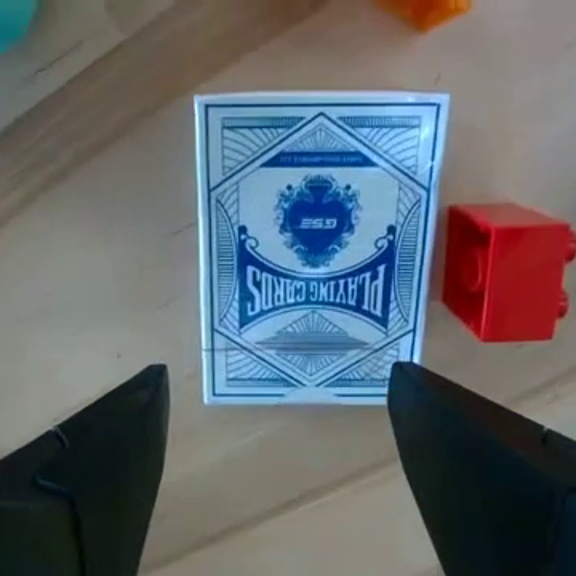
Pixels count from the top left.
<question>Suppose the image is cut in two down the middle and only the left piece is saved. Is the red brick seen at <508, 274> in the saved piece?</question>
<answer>No.</answer>
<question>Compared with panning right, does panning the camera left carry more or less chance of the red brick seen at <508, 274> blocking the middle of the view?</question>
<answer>Less.</answer>
